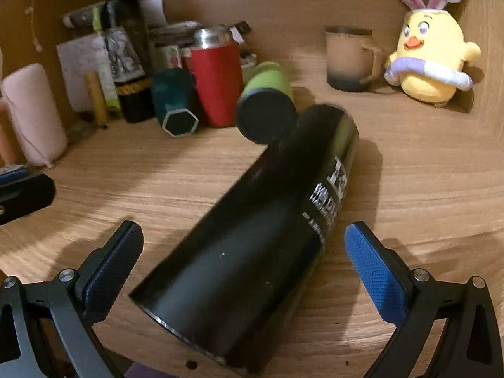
**Question:** From the camera's viewpoint, should the beige mug be moved left or right to close the sideways gap to the tall black cylindrical cup? Format: JSON
**Answer:** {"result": "left"}

**Question:** Which side edge of the frame is the yellow plush chick closest to: left or right? Format: JSON
**Answer:** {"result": "right"}

**Question:** In a depth map where nearer surfaces are rendered brighter, which of the tall black cylindrical cup or the yellow plush chick would appear brighter? Format: JSON
**Answer:** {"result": "the tall black cylindrical cup"}

**Question:** Which horizontal direction in the camera image points from the beige mug toward the red flask: left or right? Format: JSON
**Answer:** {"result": "left"}

**Question:** Assuming the red flask and the tall black cylindrical cup were identical in real size, which would cover more pixels, the tall black cylindrical cup or the red flask? Format: JSON
**Answer:** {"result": "the tall black cylindrical cup"}

**Question:** If the red flask were moved to the other side of the yellow plush chick, which way would it travel in the picture, left or right? Format: JSON
**Answer:** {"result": "right"}

